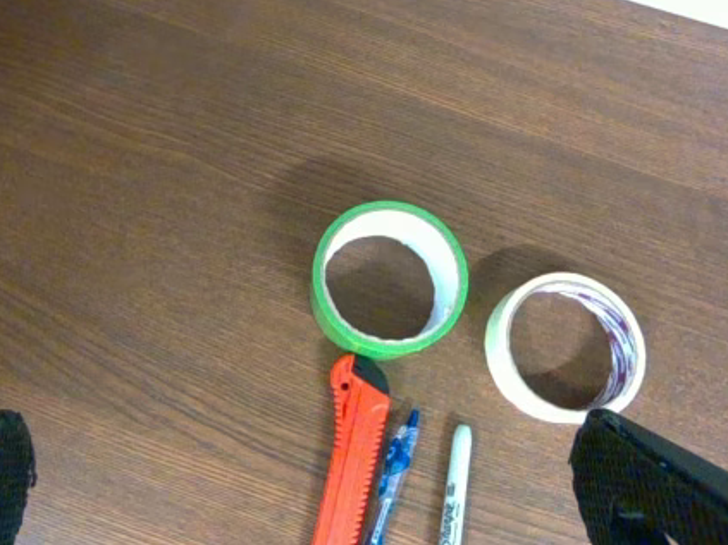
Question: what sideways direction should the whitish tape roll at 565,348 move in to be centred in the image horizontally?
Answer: Left

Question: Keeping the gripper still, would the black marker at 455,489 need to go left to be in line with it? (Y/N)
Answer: Y

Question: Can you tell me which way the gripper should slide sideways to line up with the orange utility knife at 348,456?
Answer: Right

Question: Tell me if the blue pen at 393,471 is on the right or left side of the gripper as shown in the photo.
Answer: Right

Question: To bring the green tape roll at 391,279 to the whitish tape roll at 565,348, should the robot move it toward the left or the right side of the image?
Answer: Right

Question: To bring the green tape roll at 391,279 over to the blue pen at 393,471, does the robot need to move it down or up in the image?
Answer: Down

